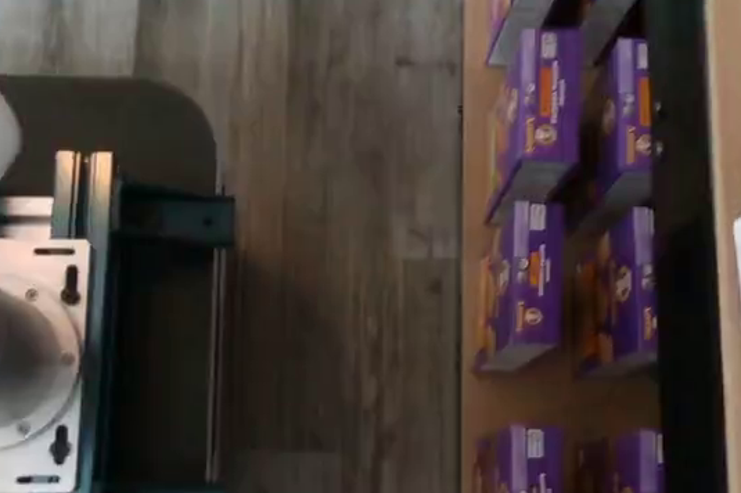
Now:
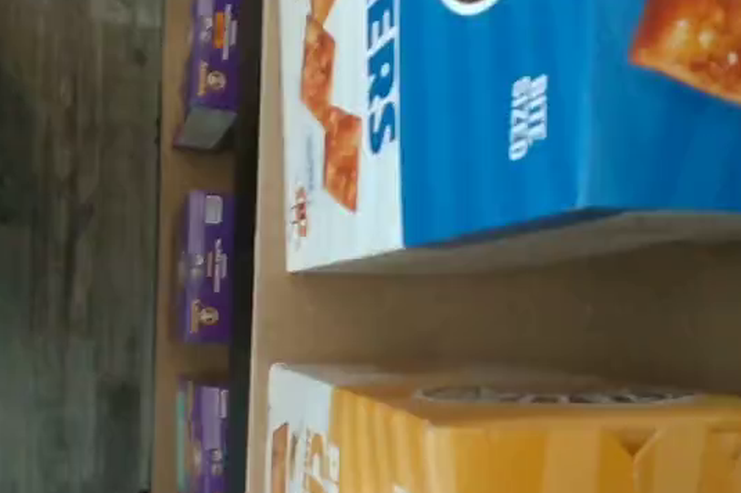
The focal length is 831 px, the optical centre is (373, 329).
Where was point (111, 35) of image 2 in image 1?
[411, 269]
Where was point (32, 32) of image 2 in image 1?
[343, 275]
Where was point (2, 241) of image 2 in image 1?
[316, 467]
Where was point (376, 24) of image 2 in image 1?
out of view
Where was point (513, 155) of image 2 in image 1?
out of view
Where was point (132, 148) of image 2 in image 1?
[431, 373]
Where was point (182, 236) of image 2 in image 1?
[499, 468]
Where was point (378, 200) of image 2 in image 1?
out of view
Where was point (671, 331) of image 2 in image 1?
out of view
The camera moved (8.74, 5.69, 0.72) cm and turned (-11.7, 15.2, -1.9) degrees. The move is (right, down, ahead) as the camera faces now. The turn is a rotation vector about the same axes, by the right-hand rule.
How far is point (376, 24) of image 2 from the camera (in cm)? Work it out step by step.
Match in image 1: out of view, so can't triangulate
Depth ≈ 21.2 cm
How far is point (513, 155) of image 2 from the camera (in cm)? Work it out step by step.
Match in image 1: out of view, so can't triangulate
Depth ≈ 14.5 cm
